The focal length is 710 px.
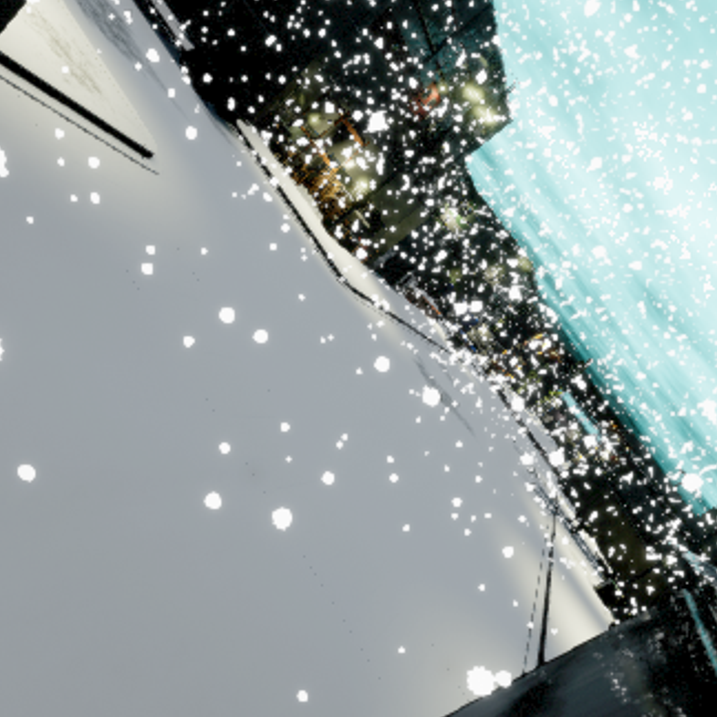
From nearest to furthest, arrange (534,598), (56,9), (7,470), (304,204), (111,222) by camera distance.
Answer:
(7,470), (111,222), (56,9), (534,598), (304,204)

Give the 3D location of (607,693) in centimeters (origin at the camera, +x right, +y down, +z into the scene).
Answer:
(170, 232, 479)

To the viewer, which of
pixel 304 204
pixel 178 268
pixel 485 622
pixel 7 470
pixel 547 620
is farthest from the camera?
pixel 304 204

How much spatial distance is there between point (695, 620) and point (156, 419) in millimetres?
6642

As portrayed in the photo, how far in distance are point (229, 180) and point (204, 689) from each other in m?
21.0

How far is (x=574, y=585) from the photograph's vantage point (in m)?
33.7

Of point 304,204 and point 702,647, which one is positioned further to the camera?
point 304,204

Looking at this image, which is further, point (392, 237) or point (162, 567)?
point (392, 237)

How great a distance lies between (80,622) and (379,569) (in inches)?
309

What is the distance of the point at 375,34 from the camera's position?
40.7 m

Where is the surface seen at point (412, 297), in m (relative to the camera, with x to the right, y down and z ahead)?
(4.16, -4.60, 57.80)

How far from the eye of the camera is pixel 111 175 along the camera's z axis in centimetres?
1423

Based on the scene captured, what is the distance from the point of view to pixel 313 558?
418 inches

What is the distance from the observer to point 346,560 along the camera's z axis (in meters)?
11.7

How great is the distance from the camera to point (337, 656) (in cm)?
926

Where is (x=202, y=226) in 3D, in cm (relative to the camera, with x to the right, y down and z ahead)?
(-394, -320, 1782)

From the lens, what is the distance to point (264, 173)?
3373 centimetres

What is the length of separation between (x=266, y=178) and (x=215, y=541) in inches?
1079

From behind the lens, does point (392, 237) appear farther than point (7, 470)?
Yes

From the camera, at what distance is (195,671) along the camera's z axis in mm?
6543

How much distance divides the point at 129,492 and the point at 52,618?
2210mm

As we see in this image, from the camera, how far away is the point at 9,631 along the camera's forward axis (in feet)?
16.4

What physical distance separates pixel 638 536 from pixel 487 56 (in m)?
33.9
